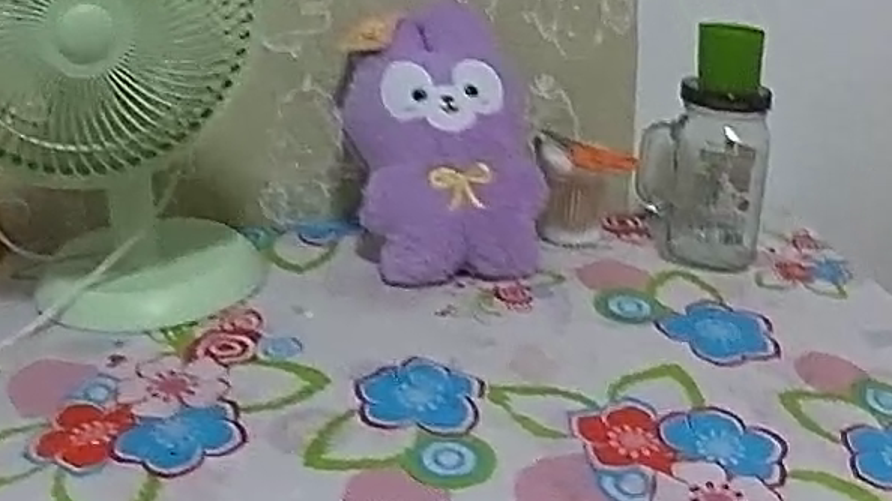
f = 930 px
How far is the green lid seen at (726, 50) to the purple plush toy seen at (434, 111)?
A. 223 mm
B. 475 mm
A
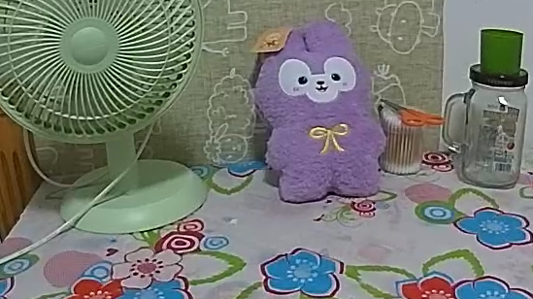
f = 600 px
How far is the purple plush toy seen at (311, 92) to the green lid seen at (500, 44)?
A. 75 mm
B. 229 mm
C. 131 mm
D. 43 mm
B
